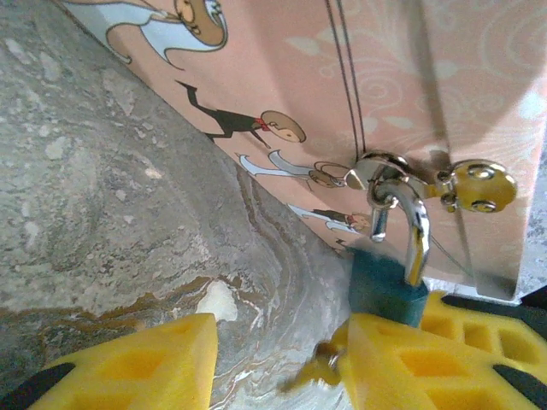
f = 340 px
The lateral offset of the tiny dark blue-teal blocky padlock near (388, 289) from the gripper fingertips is 28 millimetres right.
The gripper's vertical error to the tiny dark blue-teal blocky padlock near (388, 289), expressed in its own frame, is 13 millimetres up.
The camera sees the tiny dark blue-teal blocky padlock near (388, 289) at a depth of 89 millimetres.
